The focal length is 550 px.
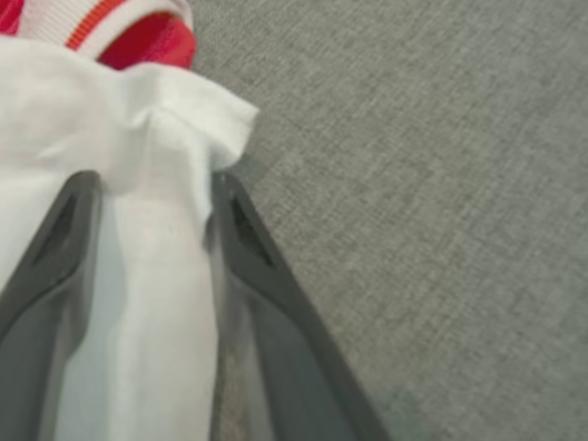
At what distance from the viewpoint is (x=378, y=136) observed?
129 mm

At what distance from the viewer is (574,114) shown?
136 millimetres

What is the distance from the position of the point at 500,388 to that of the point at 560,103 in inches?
2.50

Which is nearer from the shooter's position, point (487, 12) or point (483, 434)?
point (483, 434)

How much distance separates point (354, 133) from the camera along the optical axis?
0.422 ft

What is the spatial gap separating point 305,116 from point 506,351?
0.06 meters

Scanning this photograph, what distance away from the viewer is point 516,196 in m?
0.13

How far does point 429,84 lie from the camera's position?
135mm

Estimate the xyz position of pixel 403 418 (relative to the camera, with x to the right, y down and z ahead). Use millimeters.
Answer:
(19, 35, 111)

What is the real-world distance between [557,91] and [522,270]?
0.141 feet

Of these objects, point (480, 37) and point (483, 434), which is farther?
point (480, 37)

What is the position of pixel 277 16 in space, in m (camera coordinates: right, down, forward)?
(-0.003, -0.052, 0.139)

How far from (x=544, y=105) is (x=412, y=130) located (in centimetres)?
2.9

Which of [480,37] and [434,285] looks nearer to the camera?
[434,285]

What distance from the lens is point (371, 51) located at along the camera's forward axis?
5.39 inches

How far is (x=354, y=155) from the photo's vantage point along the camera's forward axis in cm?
12.7

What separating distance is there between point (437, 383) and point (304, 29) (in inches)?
3.30

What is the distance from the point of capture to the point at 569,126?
0.441 feet

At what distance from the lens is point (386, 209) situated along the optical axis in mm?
123

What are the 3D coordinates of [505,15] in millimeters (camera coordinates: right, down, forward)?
(50, -50, 143)
